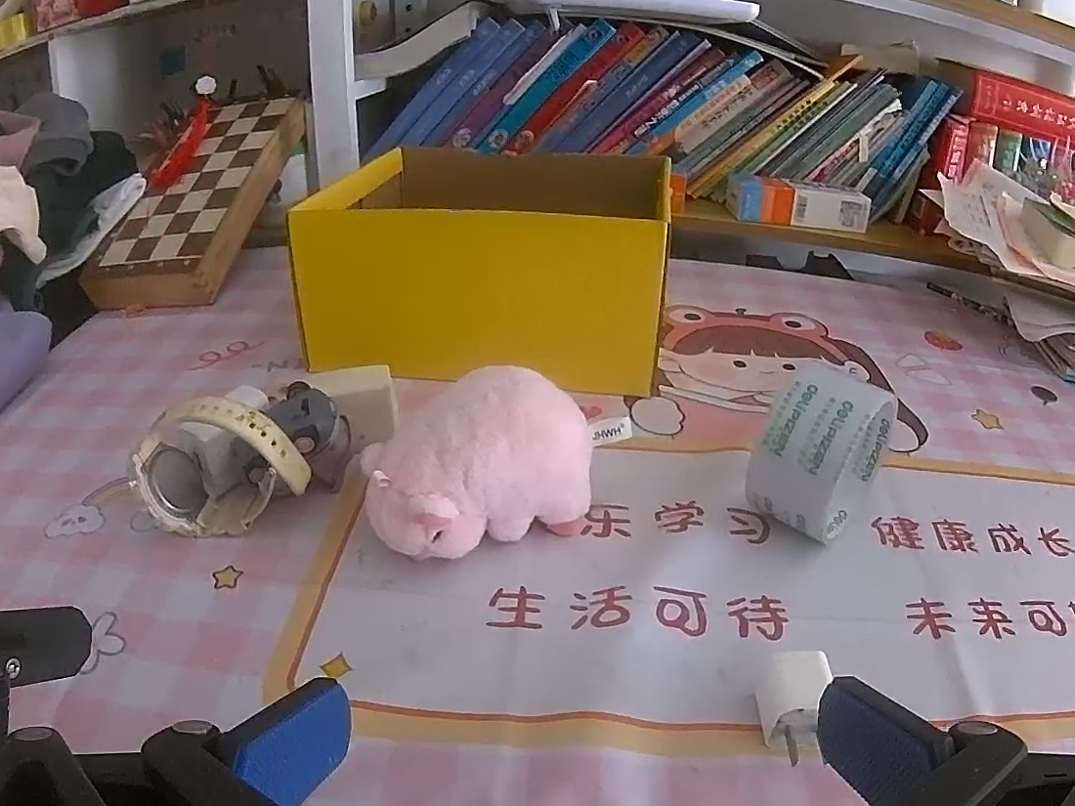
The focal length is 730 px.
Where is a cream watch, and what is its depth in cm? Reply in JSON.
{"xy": [218, 470], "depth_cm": 35.8}
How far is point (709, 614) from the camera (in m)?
0.322
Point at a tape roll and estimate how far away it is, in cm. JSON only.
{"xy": [820, 452], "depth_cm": 31.6}
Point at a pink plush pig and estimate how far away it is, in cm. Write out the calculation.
Location: (478, 461)
Edges: (365, 486), (592, 436)
Size in pixels = √((592 - 365)² + (486 - 436)²) = 232 px
Actual size ≈ 10.4 cm
Distance from the camera = focal length · actual size / size in pixels = 730 · 10.4 / 232 = 32.7 cm
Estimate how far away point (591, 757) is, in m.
0.261
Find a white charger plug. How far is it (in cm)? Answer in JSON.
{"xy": [792, 686], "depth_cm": 26.0}
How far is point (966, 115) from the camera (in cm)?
65.3
